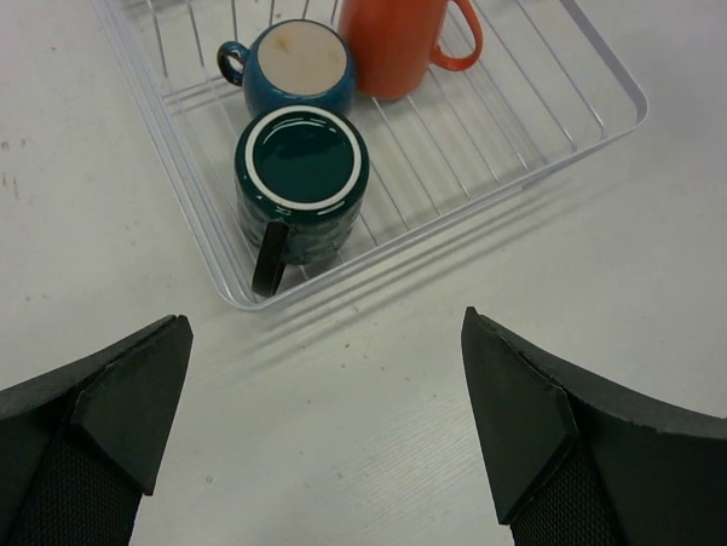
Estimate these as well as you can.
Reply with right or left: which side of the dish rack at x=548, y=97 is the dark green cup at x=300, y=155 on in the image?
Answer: left
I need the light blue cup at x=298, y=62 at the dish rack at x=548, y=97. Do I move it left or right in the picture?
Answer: right
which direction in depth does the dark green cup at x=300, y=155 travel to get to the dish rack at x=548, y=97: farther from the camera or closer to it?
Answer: farther
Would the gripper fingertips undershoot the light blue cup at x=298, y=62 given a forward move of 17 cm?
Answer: yes
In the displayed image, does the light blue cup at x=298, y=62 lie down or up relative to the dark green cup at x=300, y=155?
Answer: up
